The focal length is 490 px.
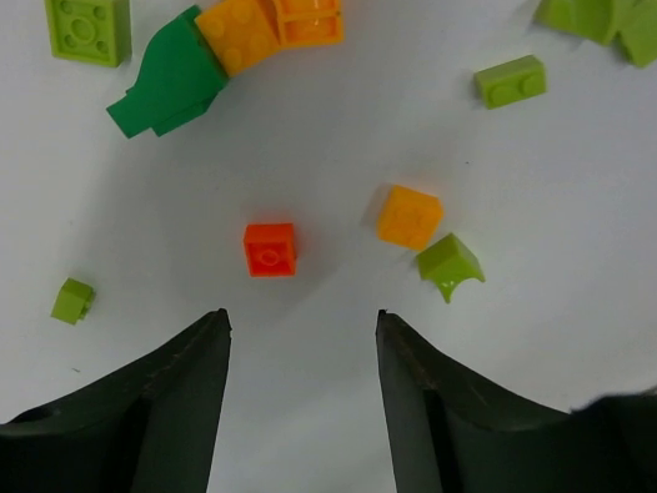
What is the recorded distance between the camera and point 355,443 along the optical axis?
9.50 inches

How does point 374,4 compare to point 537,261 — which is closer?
point 374,4

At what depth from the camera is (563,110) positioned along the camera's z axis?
0.141m

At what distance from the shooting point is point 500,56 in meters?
0.133

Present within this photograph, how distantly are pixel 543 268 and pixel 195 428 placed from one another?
129 mm

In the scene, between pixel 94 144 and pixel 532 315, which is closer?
pixel 94 144

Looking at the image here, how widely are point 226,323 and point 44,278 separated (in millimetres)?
84

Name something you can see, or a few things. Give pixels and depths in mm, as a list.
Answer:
- red brick (270, 248): 162 mm
- dark green brick (171, 79): 124 mm
- orange brick (409, 216): 153 mm

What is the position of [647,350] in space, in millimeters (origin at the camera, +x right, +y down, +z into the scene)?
(130, 42, 198)

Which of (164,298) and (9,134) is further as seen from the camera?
(164,298)

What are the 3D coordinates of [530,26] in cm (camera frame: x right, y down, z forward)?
(5.2, -5.7, 12.8)

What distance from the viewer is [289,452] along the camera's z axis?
24.7cm

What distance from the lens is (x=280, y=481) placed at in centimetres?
26.5

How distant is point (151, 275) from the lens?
17.9 cm

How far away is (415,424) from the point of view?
0.294ft

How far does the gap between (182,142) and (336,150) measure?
0.047 m

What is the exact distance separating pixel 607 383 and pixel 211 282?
17.3cm

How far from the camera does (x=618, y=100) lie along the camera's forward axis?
0.139 meters
